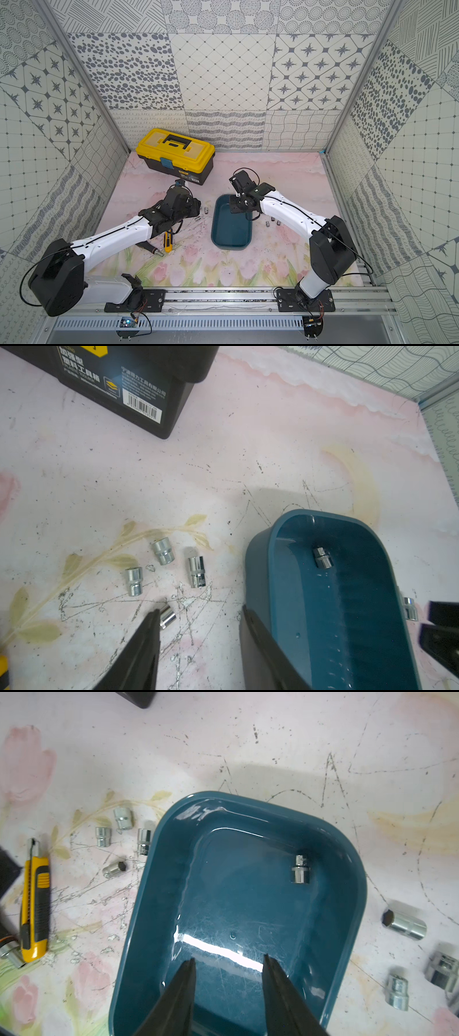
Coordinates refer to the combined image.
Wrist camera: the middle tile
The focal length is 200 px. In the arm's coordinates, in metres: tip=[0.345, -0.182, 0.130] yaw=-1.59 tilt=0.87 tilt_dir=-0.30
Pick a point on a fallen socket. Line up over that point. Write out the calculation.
Fallen socket: pixel (167, 618)
Going straight down, the gripper lands at: (166, 606)
Error right in the image ≈ 0.001 m
Error up in the image ≈ -0.009 m
Image right, in the arm's axes = (cos(yaw), sin(yaw)) = (cos(-1.59), sin(-1.59)) = (-0.019, -1.000)
Image up, in the arm's axes = (-sin(yaw), cos(yaw)) = (1.000, -0.019)
Move = error right * image right + error up * image up = 0.001 * (-0.019, -1.000) + (-0.009) * (1.000, -0.019) = (-0.009, -0.001) m
New position = tip + move = (0.345, -0.182) + (-0.009, -0.001) = (0.336, -0.183) m
Distance to move = sqrt((-0.009)^2 + (-0.001)^2) = 0.009 m
Lined up before moving (within 0.02 m)? 0.009 < 0.02, so yes
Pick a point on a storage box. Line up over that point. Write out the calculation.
Storage box: pixel (333, 613)
Going straight down, the gripper lands at: (166, 606)
Error right in the image ≈ 0.214 m
Error up in the image ≈ -0.012 m
Image right, in the arm's axes = (cos(yaw), sin(yaw)) = (cos(-1.59), sin(-1.59)) = (-0.019, -1.000)
Image up, in the arm's axes = (-sin(yaw), cos(yaw)) = (1.000, -0.019)
Move = error right * image right + error up * image up = 0.214 * (-0.019, -1.000) + (-0.012) * (1.000, -0.019) = (-0.016, -0.214) m
New position = tip + move = (0.345, -0.182) + (-0.016, -0.214) = (0.329, -0.396) m
Distance to move = sqrt((-0.016)^2 + (-0.214)^2) = 0.215 m
Lined up before moving (within 0.02 m)? 0.215 >= 0.02, so no
